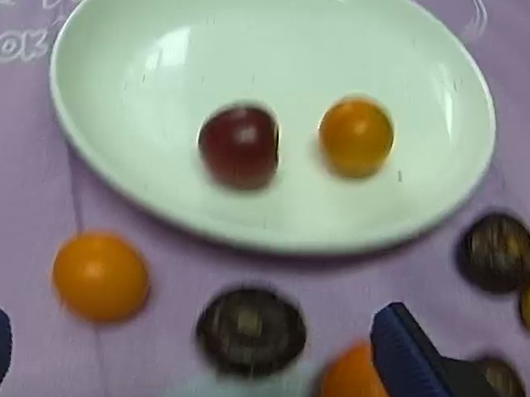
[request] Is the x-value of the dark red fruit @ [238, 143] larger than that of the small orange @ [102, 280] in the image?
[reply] Yes
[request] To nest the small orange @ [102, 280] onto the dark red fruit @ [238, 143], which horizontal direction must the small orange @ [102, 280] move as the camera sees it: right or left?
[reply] Right
